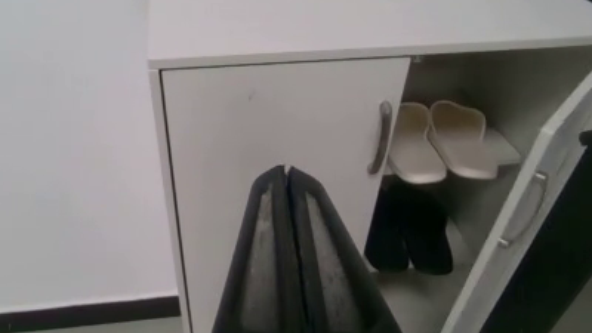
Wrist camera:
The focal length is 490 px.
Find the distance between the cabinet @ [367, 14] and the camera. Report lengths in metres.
approx. 0.552 metres

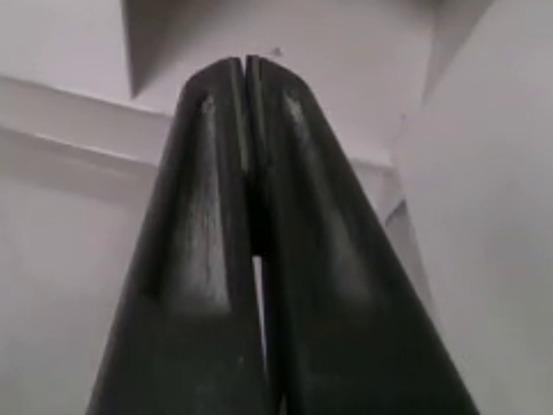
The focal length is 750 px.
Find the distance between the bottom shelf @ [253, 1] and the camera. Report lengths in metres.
approx. 0.759 metres

